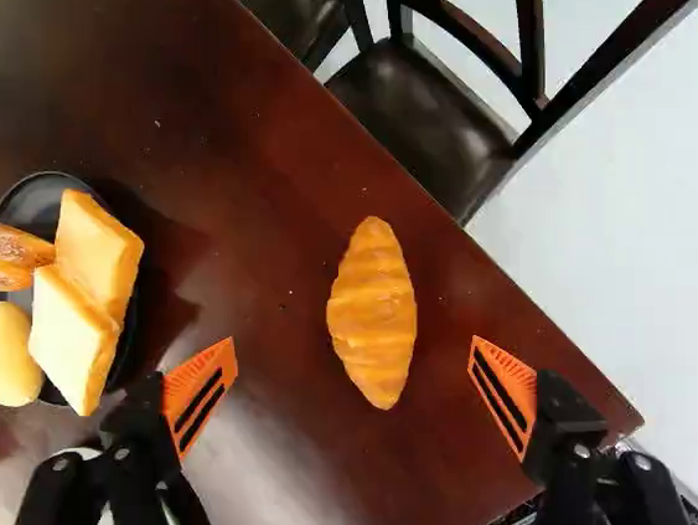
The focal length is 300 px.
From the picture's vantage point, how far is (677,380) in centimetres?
76.9

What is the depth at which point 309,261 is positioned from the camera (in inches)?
10.07

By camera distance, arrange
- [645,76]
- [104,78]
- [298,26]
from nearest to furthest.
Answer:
1. [104,78]
2. [298,26]
3. [645,76]

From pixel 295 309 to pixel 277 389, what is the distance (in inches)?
3.00

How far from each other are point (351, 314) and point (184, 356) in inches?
7.74

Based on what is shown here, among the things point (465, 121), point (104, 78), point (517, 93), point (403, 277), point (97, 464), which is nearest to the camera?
point (97, 464)

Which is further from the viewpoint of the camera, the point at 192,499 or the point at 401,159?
the point at 401,159

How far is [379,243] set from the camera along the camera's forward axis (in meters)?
0.21

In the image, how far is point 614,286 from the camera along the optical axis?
817mm

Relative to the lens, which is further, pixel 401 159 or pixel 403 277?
pixel 401 159

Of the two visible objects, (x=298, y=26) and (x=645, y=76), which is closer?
(x=298, y=26)

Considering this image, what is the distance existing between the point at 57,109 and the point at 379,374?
0.45 m

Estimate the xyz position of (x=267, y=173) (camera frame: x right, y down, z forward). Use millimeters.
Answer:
(-73, -79, 266)

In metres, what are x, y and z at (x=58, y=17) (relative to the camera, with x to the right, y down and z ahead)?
(-0.328, -0.276, 0.328)

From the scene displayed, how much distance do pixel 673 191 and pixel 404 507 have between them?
3.581 ft

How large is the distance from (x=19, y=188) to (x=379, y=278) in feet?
1.39

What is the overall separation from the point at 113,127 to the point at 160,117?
0.06 metres

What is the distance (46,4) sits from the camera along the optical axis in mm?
334

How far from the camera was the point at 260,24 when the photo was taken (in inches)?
10.63

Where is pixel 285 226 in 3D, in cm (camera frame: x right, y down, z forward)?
(-5.6, -3.1, 26.2)

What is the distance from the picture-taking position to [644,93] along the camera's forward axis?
2.660ft

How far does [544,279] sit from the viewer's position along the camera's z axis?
86.2 centimetres

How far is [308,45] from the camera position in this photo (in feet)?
2.12
